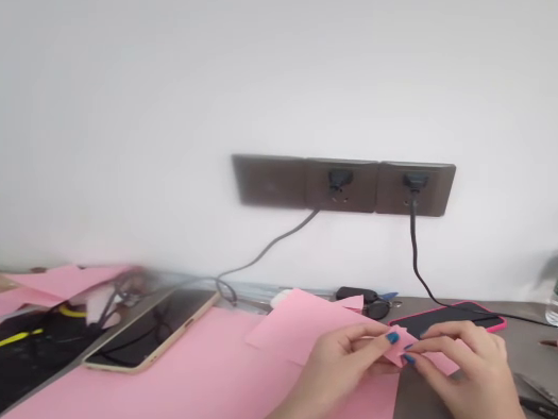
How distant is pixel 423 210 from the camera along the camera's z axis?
371mm

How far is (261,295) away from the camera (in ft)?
1.607

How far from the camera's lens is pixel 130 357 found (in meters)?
0.422

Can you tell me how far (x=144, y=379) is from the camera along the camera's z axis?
356mm

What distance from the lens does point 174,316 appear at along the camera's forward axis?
1.819 feet

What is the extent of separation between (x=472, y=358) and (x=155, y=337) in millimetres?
440

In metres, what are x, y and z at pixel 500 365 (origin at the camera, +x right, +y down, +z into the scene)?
(0.186, 0.176, 0.230)

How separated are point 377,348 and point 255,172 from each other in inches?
11.24

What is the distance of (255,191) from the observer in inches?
16.84

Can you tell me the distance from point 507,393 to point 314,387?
0.159 meters

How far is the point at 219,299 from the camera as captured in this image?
47.8 cm

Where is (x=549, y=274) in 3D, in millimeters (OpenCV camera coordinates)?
(368, 115, 377)

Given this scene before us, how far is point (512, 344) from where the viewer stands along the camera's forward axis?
321mm

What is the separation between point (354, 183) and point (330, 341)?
22.9 centimetres

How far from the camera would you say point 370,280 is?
1.547ft

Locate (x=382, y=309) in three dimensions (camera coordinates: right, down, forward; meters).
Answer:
(0.140, 0.182, 0.423)

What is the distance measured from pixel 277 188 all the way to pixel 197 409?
310 mm
